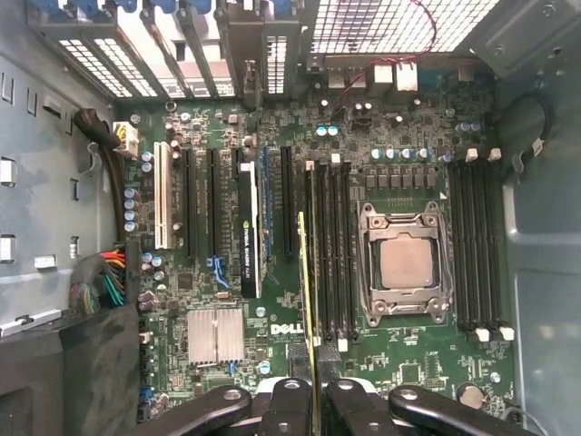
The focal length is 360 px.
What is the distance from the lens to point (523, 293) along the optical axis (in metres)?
0.291

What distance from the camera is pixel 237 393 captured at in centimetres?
10.0

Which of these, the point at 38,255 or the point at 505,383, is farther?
the point at 505,383

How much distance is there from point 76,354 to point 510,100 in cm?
35.6

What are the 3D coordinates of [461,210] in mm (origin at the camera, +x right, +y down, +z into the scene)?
(149, -11, 309)

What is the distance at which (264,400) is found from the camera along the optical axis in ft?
0.345

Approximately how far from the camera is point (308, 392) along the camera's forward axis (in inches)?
4.21

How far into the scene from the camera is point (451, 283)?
29.9cm

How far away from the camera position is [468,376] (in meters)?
0.300

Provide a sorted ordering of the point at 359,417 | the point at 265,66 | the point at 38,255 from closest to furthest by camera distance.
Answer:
the point at 359,417, the point at 38,255, the point at 265,66

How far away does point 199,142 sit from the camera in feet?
0.995

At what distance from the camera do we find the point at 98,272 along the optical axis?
0.773ft

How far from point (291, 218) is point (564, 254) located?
0.198 m

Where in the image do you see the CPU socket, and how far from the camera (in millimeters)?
(405, 264), 297 millimeters

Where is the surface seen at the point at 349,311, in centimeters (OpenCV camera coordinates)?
(5.0, 7.2, 29.6)

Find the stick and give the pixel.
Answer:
(304,272)

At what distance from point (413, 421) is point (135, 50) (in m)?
0.243

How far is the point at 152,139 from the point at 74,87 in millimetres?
71

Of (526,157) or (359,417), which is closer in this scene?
(359,417)
